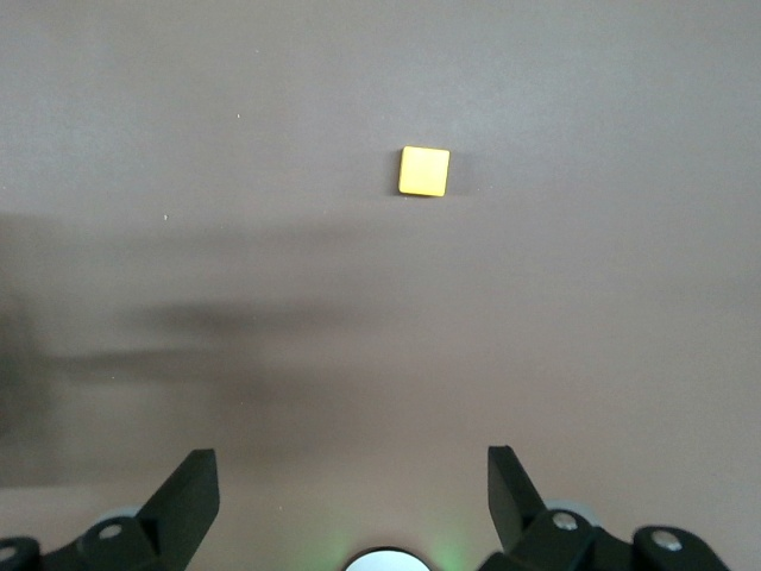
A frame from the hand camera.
[request] From the camera, how far is the yellow block? [inches]
[reply] approximately 20.5 inches
[request] For the yellow block, give the up-or-down offset from the gripper's boresight in the wrist image. [inches]
[reply] up by 6.1 inches
[request] Lateral shift needed to align the end effector with the yellow block? [inches]
[reply] right by 2.4 inches
